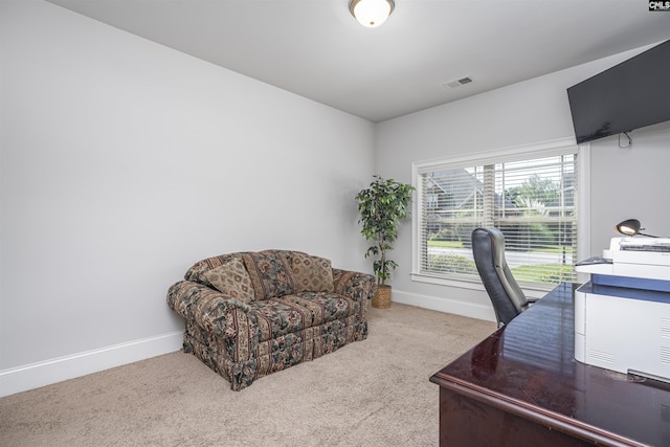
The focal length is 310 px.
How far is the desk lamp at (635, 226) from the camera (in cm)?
208.0
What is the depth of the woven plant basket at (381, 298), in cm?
430.1
